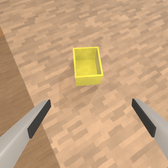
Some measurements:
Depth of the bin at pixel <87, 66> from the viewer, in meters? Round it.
~0.42m
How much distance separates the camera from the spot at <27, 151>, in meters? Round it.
~1.03m
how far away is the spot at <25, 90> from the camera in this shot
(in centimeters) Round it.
~122cm
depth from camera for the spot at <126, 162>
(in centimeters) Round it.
~32cm
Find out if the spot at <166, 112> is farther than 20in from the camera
No
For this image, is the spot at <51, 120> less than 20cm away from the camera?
No
